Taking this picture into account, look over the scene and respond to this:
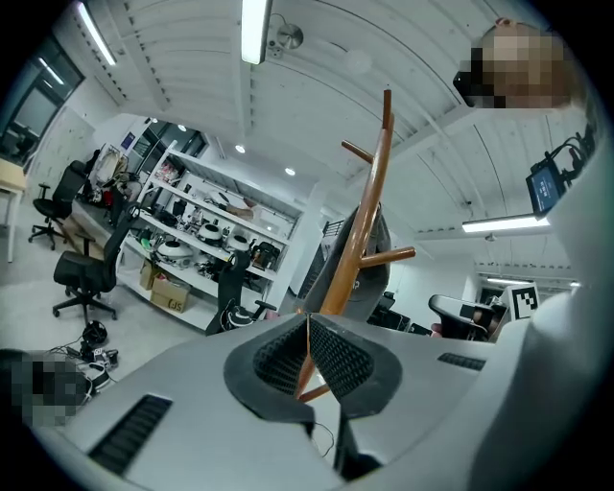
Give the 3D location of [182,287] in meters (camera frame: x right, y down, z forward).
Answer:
(-1.388, 0.488, 1.320)

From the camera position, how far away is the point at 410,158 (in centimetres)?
140.4

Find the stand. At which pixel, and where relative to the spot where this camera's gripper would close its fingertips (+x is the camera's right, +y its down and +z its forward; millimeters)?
(368, 216), offset (95, -99, 112)

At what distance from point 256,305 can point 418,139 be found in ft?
8.386

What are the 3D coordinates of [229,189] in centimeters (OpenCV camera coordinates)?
(-116.8, -84.7, 201.6)

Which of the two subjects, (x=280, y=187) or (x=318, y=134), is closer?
(x=318, y=134)

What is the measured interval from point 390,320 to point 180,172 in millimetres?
5372

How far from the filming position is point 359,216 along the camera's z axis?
9.02 inches

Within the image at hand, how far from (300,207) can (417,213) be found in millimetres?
2238

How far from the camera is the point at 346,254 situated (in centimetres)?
21.7

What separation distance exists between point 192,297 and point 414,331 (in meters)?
4.749

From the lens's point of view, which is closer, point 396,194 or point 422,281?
point 396,194

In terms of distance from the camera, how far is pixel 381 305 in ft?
11.440

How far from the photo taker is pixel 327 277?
0.911 ft

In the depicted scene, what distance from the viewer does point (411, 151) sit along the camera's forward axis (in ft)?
3.746

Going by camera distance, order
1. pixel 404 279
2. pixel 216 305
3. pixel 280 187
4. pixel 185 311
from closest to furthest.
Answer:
pixel 185 311 → pixel 216 305 → pixel 404 279 → pixel 280 187

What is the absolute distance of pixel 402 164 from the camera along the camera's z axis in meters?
1.549

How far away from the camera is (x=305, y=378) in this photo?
0.595 feet
